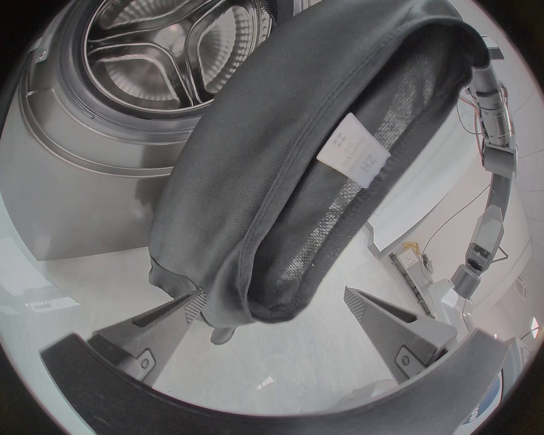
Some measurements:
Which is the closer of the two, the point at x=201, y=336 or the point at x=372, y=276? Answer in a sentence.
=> Looking at the point at x=201, y=336 and the point at x=372, y=276, what sits nearer the lens is the point at x=201, y=336.
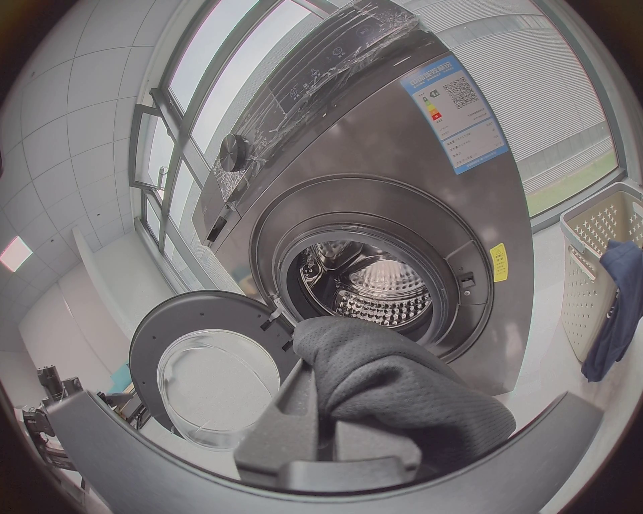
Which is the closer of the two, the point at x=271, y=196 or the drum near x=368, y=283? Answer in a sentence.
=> Looking at the point at x=271, y=196 and the drum near x=368, y=283, what sits nearer the lens is the point at x=271, y=196.
